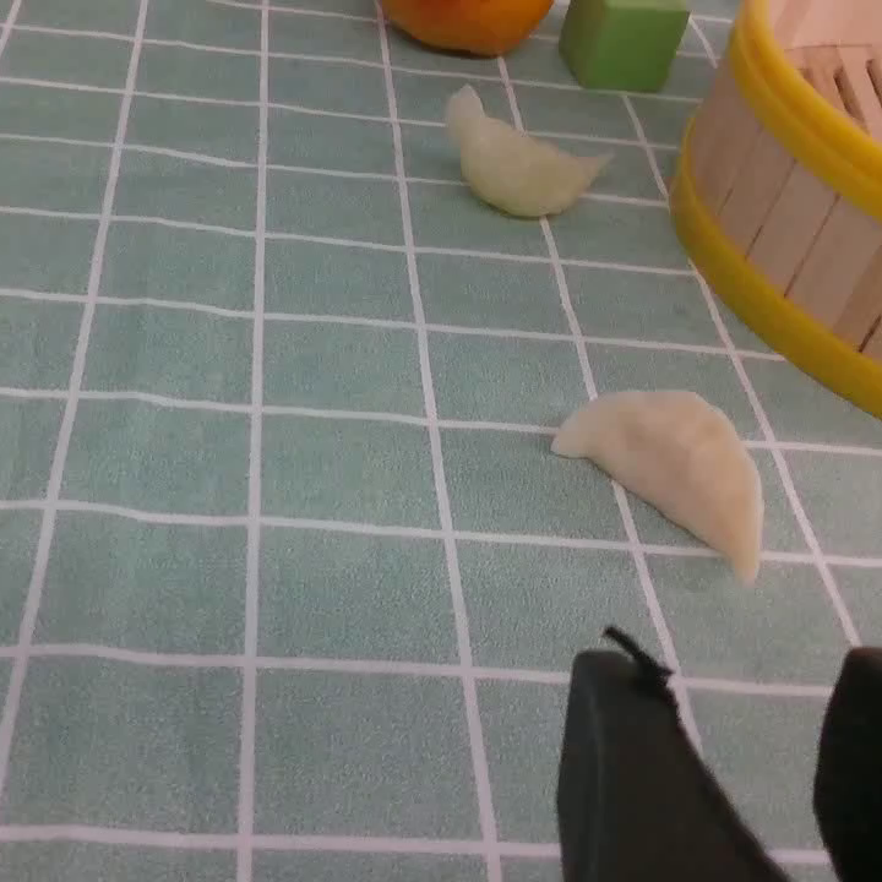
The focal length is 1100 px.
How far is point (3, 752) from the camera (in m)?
0.213
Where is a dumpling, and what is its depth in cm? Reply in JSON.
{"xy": [673, 472], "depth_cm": 27.5}
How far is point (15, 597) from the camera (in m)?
0.238
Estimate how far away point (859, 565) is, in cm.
27.7
